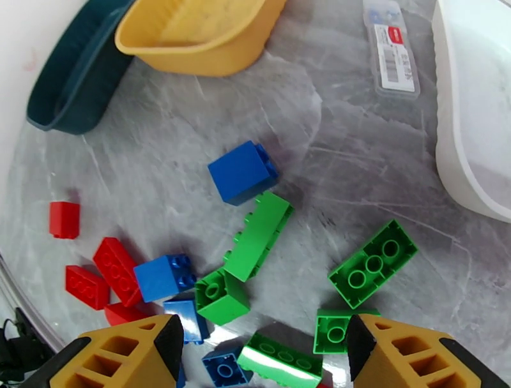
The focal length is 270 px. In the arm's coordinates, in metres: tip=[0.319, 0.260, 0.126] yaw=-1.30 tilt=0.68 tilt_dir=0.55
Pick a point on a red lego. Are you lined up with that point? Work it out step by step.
Red lego: at (85, 286)
Going straight down, the gripper lands at: (298, 282)
Gap right in the image ≈ -0.221 m
Gap up in the image ≈ -0.023 m
Image right, in the arm's axes = (cos(yaw), sin(yaw)) = (cos(-1.30), sin(-1.30)) = (0.267, -0.964)
Image up, in the arm's axes = (-sin(yaw), cos(yaw)) = (0.964, 0.267)
Move = gap right × image right + gap up × image up = -0.221 × (0.267, -0.964) + (-0.023) × (0.964, 0.267) = (-0.081, 0.207) m
Target = tip + move = (0.319, 0.260) + (-0.081, 0.207) = (0.238, 0.467) m
Length of the move = √((-0.081)² + 0.207²) = 0.222 m
Lined up (within 0.02 m)? 0.222 ≥ 0.02, so no
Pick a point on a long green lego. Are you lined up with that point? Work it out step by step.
Long green lego: at (254, 243)
Going straight down, the gripper lands at: (298, 282)
Gap right in the image ≈ -0.027 m
Gap up in the image ≈ 0.031 m
Image right, in the arm's axes = (cos(yaw), sin(yaw)) = (cos(-1.30), sin(-1.30)) = (0.267, -0.964)
Image up, in the arm's axes = (-sin(yaw), cos(yaw)) = (0.964, 0.267)
Move = gap right × image right + gap up × image up = -0.027 × (0.267, -0.964) + 0.031 × (0.964, 0.267) = (0.023, 0.034) m
Target = tip + move = (0.319, 0.260) + (0.023, 0.034) = (0.342, 0.294) m
Length of the move = √(0.023² + 0.034²) = 0.041 m
Lined up (within 0.02 m)? 0.041 ≥ 0.02, so no
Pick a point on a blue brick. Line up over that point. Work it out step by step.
Blue brick: at (243, 173)
Going straight down, the gripper lands at: (298, 282)
Gap right in the image ≈ -0.034 m
Gap up in the image ≈ 0.081 m
Image right, in the arm's axes = (cos(yaw), sin(yaw)) = (cos(-1.30), sin(-1.30)) = (0.267, -0.964)
Image up, in the arm's axes = (-sin(yaw), cos(yaw)) = (0.964, 0.267)
Move = gap right × image right + gap up × image up = -0.034 × (0.267, -0.964) + 0.081 × (0.964, 0.267) = (0.069, 0.054) m
Target = tip + move = (0.319, 0.260) + (0.069, 0.054) = (0.388, 0.314) m
Length of the move = √(0.069² + 0.054²) = 0.088 m
Already lined up (within 0.02 m)? 0.088 ≥ 0.02, so no
